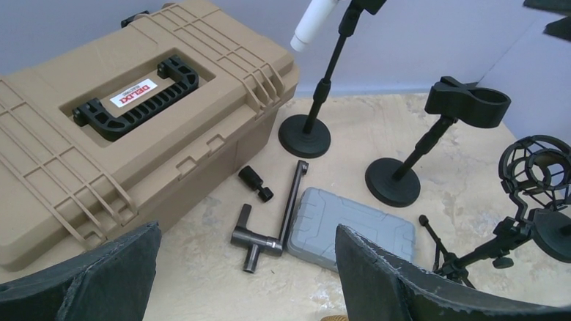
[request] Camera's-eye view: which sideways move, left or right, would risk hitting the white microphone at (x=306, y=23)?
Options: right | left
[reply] right
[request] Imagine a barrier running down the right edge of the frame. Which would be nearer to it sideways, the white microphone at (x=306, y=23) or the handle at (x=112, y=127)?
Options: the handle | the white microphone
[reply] the white microphone
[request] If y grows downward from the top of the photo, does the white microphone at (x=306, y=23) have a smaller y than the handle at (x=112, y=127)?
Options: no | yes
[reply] yes
